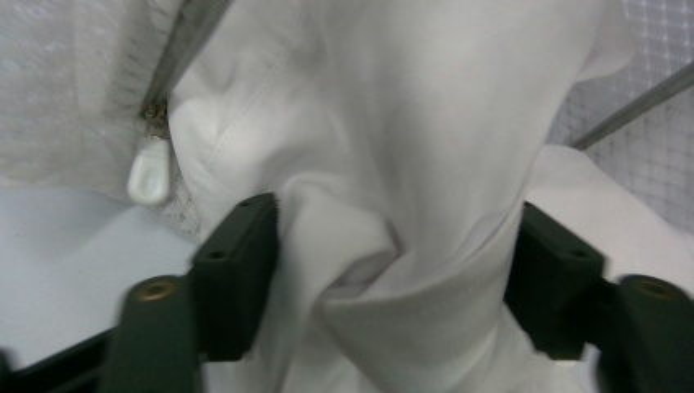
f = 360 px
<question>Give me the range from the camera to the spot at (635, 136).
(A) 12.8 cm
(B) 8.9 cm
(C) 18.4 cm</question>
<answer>(C) 18.4 cm</answer>
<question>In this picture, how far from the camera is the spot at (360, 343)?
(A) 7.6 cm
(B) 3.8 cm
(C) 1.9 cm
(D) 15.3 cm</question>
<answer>(A) 7.6 cm</answer>
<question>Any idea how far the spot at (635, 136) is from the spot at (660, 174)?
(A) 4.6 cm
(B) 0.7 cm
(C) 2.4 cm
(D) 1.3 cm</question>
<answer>(C) 2.4 cm</answer>
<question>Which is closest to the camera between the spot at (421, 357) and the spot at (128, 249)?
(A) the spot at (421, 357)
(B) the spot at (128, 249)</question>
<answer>(A) the spot at (421, 357)</answer>
